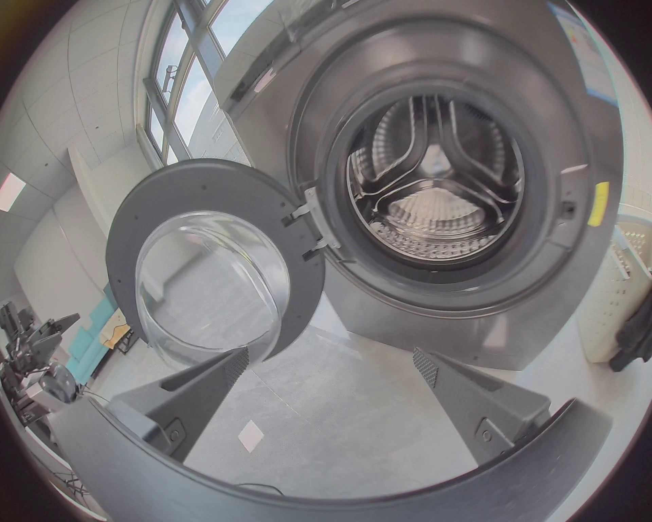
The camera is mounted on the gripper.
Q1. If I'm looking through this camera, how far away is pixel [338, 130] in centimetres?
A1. 20

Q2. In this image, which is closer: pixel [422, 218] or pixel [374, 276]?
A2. pixel [374, 276]

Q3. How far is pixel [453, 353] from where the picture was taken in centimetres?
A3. 35

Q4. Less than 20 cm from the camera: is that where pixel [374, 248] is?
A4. no

